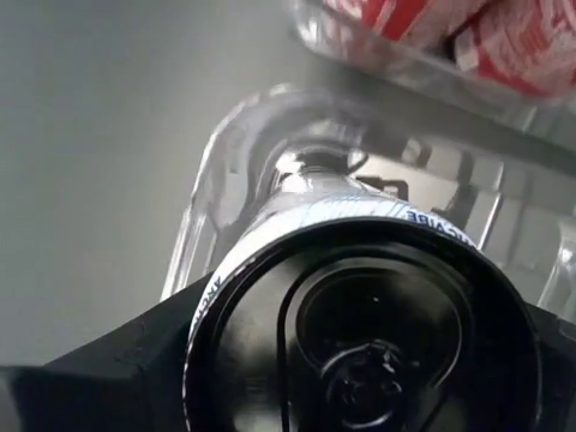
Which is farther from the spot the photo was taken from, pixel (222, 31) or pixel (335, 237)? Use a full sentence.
In terms of distance to the camera, between pixel (222, 31) and pixel (335, 237) the larger belongs to pixel (222, 31).

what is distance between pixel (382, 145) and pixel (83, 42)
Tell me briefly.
Straight-line distance, pixel (382, 145) to pixel (83, 42): 18 centimetres.

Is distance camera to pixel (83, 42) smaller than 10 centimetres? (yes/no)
no

